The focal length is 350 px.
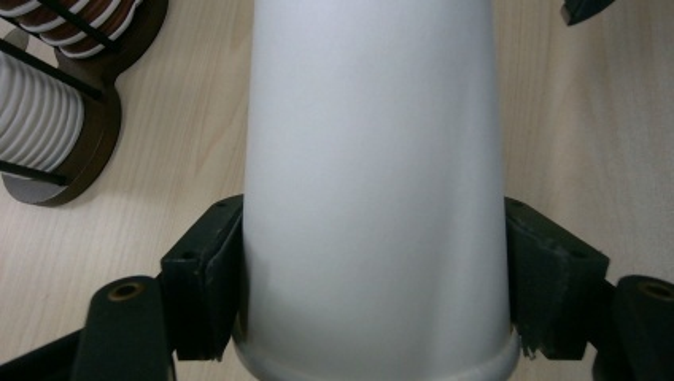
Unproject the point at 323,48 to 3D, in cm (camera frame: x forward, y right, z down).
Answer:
(6.1, -0.2, -2.5)

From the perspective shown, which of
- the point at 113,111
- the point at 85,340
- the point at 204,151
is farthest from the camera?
the point at 113,111

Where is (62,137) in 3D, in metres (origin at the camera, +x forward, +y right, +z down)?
(0.228, -0.183, -0.036)

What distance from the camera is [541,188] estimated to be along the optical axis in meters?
0.147

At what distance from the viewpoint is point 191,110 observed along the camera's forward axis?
0.741 ft

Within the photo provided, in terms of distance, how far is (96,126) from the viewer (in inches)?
9.27

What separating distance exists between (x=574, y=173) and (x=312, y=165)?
13.3cm

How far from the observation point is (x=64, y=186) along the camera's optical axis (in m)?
0.230

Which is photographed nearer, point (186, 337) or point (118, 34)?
point (186, 337)

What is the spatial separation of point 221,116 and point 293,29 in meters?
0.166

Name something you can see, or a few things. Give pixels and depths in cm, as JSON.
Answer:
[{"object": "white paper cup", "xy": [374, 173], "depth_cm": 5.9}]

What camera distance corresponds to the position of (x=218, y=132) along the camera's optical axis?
0.213 metres

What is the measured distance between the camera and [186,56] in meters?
0.242

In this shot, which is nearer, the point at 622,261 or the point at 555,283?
the point at 555,283

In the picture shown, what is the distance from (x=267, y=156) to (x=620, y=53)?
0.171 m

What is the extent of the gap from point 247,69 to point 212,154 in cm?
6.0

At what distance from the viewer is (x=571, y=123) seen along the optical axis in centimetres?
15.0

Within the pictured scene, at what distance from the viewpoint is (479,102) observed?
0.211ft
